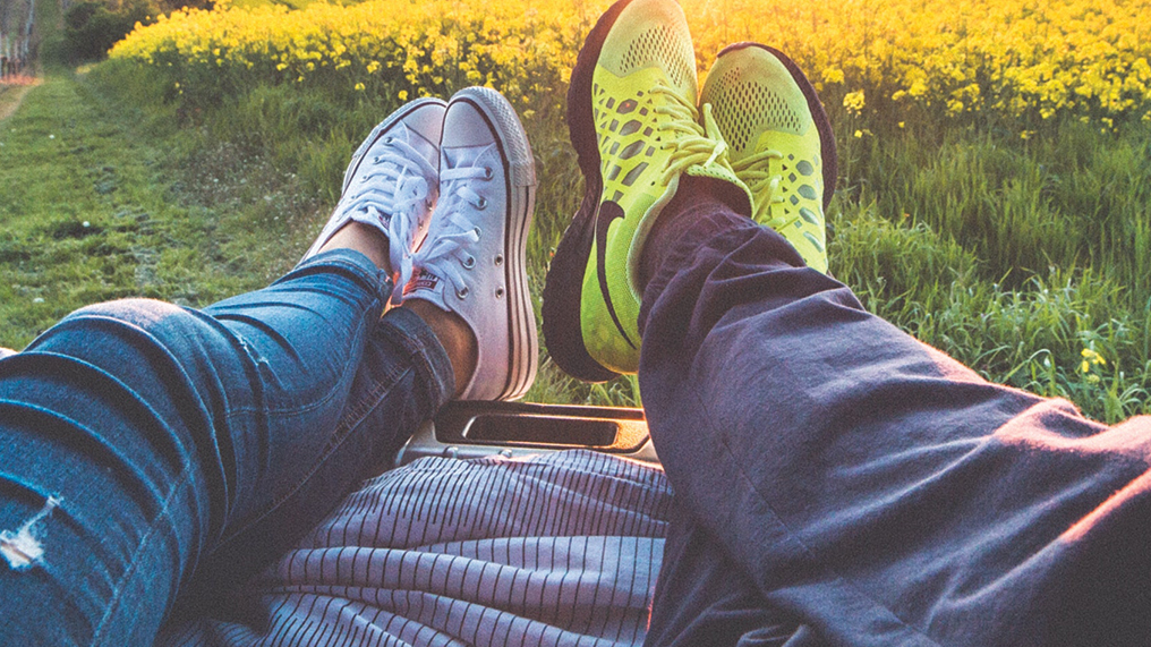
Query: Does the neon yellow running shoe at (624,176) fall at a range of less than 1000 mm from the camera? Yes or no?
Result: Yes.
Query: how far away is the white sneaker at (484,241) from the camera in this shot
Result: ~30.5 in.
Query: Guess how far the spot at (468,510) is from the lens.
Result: ~19.8 in.
